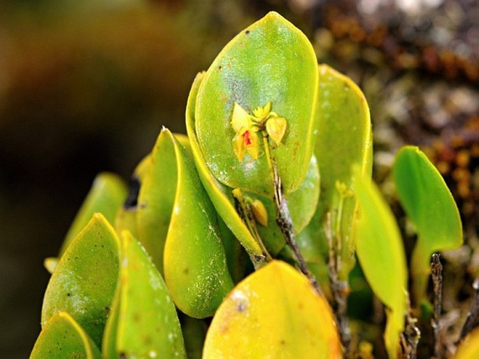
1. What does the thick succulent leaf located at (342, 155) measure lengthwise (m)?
0.025 m
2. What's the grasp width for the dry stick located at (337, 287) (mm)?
2 mm
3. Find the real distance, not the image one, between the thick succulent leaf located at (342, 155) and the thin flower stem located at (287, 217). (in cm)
1.4 cm
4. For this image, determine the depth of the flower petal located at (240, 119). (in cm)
9.8 cm
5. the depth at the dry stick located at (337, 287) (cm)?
10.7 cm
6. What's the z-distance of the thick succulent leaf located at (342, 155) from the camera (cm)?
10.8 cm
